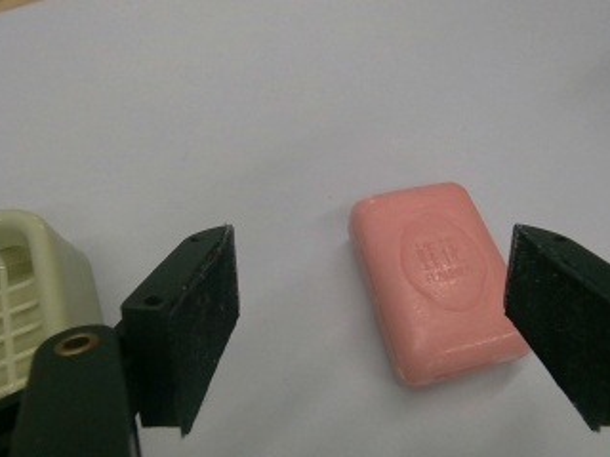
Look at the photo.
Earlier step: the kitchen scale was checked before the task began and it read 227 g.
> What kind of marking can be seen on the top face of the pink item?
An oval with a design inside
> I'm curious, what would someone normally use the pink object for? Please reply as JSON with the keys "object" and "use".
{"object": "bar of soap", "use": "washing hands or body"}
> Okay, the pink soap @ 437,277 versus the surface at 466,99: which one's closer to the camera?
the pink soap @ 437,277
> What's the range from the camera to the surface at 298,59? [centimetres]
26.8 cm
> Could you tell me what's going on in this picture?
A pink bar of soap lies on a white surface between two dark gripper fingers, with part of a pale cream slatted container at the left edge.
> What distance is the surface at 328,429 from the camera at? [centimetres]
15.0 cm
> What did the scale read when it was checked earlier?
227 g
